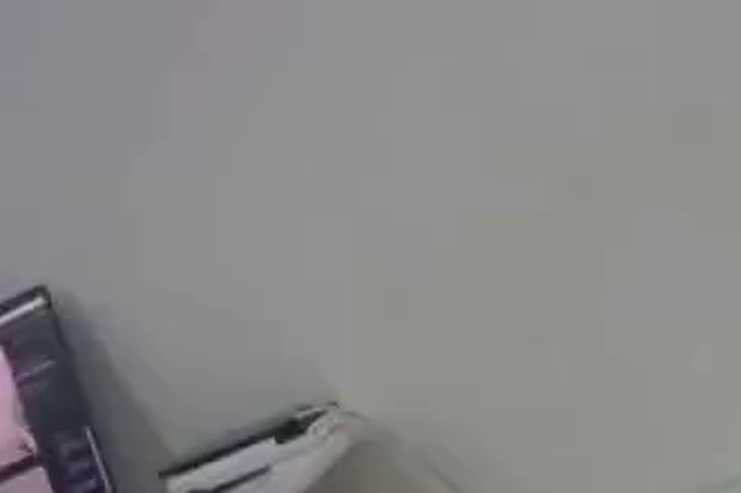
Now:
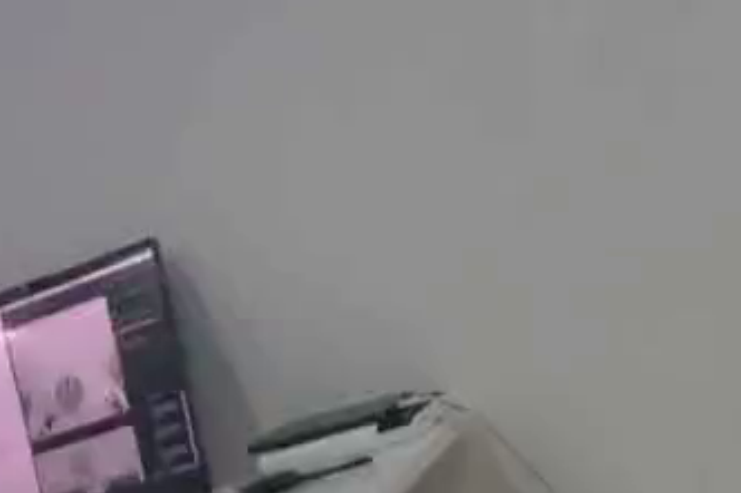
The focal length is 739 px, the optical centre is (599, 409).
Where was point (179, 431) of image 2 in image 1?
[89, 466]
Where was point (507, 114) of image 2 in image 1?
[363, 140]
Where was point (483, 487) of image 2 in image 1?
[387, 486]
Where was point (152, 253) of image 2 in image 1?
[44, 299]
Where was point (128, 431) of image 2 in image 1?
[39, 472]
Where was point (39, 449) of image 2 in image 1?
out of view
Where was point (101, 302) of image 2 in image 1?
out of view
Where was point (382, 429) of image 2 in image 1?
[281, 441]
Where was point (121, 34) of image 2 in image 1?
out of view
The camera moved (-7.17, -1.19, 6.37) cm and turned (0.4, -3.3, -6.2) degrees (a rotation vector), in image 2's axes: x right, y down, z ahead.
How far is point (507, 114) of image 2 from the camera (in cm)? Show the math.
Match in image 1: (363, 140)
Lens distortion: small
With the camera's turn undone = (363, 140) rotated by (-0.4, 3.3, 6.2) degrees = (439, 129)
Shift in x = 439 − 507 = -68 px
Pixels from centre = 439 − 599 = -160 px
Depth = (focal length × move right − pixels from centre × move ahead) ÷ shift = (739 × (-7.17) − (-160) × 6.37) ÷ (-68) = (-5298.63 − (-1019.2)) ÷ (-68) = -4279.43 ÷ (-68) = 62.9 cm
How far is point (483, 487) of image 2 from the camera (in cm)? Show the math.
Match in image 1: (387, 486)
Lens distortion: small
With the camera's turn undone = (387, 486) rotated by (-0.4, 3.3, 6.2) degrees = (425, 469)
Shift in x = 425 − 483 = -58 px
Pixels from centre = 425 − 599 = -174 px
Depth = (focal length × move right − pixels from centre × move ahead) ÷ shift = (739 × (-7.17) − (-174) × 6.37) ÷ (-58) = (-5298.63 − (-1108.38)) ÷ (-58) = -4190.25 ÷ (-58) = 72.2 cm
